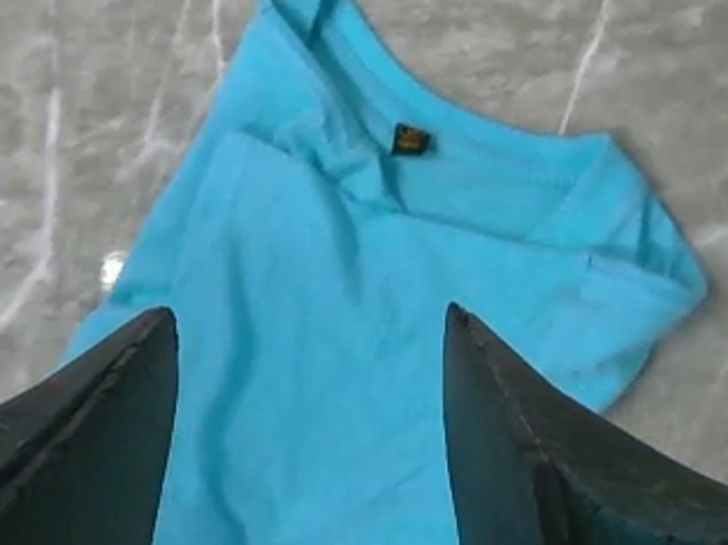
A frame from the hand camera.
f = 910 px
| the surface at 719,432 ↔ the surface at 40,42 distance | 38.4 cm. |
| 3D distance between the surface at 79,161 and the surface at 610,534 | 44.1 cm. |
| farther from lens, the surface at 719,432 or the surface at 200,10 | The surface at 200,10. |
